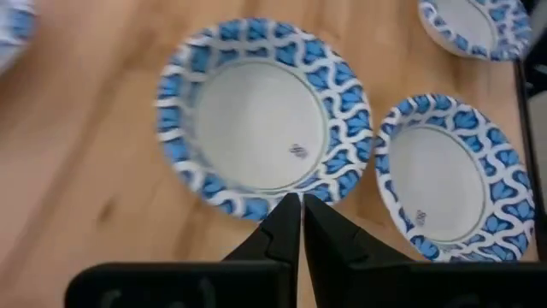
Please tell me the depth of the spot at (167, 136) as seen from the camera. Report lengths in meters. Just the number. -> 0.201
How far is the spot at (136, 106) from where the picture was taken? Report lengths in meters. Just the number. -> 0.255
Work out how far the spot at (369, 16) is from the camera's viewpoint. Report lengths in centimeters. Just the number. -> 37.5
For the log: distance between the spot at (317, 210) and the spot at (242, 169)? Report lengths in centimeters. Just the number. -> 17.1
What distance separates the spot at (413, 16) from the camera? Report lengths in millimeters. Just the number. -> 398
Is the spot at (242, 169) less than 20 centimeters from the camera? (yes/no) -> no
